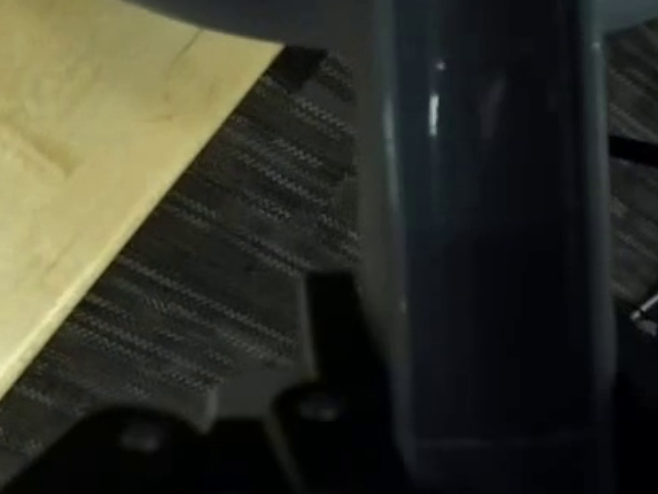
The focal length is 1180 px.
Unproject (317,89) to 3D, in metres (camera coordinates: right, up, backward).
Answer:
(-0.015, 0.193, -1.442)

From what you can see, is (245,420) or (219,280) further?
(219,280)

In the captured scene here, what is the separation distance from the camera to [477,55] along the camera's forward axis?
142mm

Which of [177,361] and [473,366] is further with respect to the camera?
[177,361]

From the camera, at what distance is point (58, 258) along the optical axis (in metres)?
0.309

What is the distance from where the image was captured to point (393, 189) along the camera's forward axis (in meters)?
0.140

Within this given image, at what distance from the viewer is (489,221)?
0.142 m

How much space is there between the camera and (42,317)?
31.1 cm

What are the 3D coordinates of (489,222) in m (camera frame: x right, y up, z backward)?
(0.019, 0.003, -0.142)

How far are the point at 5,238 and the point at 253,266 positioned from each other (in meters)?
1.166

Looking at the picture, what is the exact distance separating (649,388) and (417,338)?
0.027 metres

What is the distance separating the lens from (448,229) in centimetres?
14.2

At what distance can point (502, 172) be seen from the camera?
0.142 m

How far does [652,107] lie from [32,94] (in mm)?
1506

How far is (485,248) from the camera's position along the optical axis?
0.142 meters

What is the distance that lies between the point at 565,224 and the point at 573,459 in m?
0.027

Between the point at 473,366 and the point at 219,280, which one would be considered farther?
the point at 219,280

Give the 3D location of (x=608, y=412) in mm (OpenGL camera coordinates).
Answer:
(32, -19, -139)

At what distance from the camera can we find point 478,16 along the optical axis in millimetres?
142
